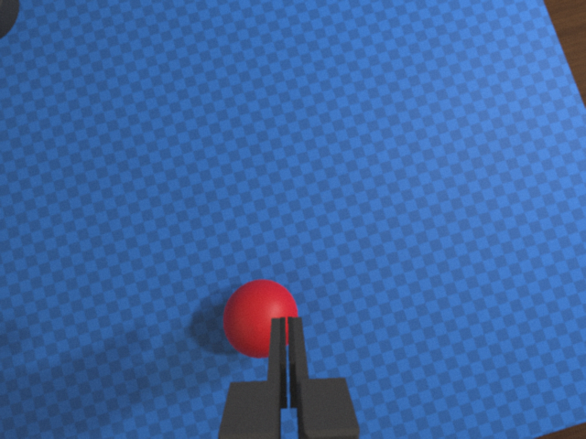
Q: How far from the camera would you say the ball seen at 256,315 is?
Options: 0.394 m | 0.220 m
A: 0.220 m
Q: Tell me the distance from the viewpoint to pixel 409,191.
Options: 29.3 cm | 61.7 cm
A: 29.3 cm
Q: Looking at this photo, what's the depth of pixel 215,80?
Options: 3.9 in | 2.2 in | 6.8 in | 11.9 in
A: 11.9 in
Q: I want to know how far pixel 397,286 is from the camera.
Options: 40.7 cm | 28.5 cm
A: 28.5 cm
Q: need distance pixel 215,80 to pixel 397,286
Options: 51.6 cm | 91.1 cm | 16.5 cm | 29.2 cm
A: 29.2 cm
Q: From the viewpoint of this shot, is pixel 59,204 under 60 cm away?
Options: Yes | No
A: Yes
